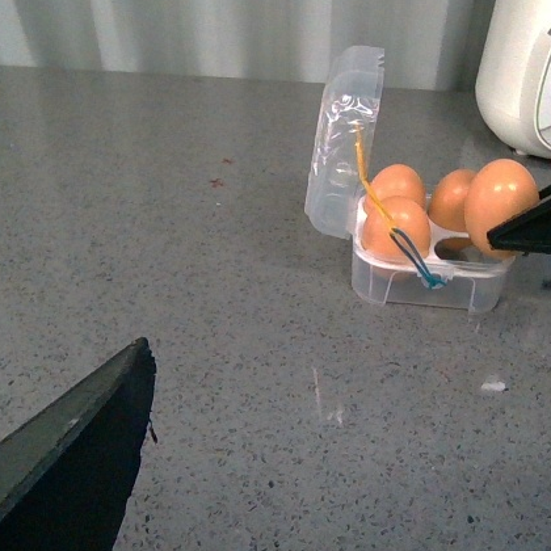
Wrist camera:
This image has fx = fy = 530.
> Forward distance along the approach axis, fingertips to the egg at column 501, row 206? No need to be exact. Tell me briefly.
0.19 m from the fingertips.
> Give the lateral move that would center the gripper on the egg at column 501, row 206. No need to be exact. Tell me briefly.
Maybe 0.09 m right.
